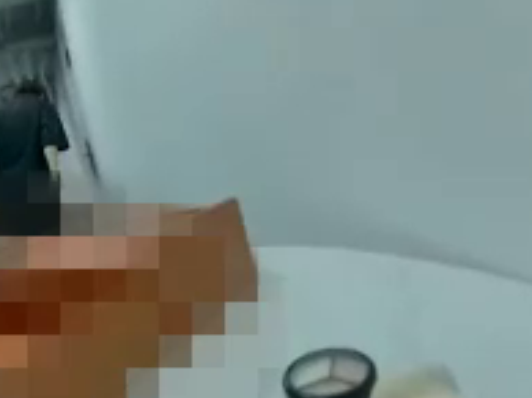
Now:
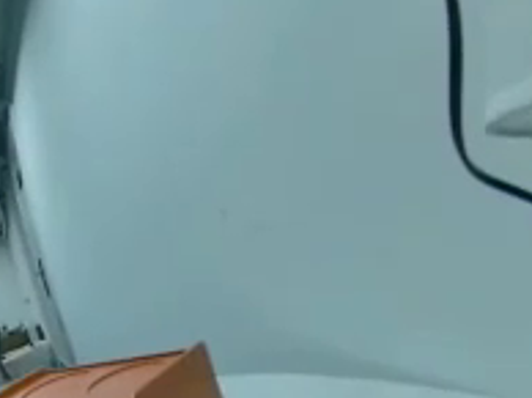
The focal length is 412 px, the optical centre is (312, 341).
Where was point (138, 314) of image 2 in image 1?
[181, 189]
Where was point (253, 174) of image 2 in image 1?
[308, 25]
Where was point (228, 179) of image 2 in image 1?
[281, 33]
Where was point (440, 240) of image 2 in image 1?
[517, 98]
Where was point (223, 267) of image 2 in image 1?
[269, 133]
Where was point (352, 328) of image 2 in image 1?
[403, 200]
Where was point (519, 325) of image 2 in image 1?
out of view
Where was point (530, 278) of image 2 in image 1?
out of view
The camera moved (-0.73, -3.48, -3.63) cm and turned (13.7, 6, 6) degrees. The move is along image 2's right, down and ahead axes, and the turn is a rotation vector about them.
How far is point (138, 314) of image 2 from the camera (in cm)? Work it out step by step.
Same point in image 1: (181, 189)
Lens distortion: too large to triangulate
Depth ≈ 110.1 cm
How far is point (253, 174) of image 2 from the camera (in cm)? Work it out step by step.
Same point in image 1: (308, 25)
Lens distortion: too large to triangulate
Depth ≈ 51.2 cm
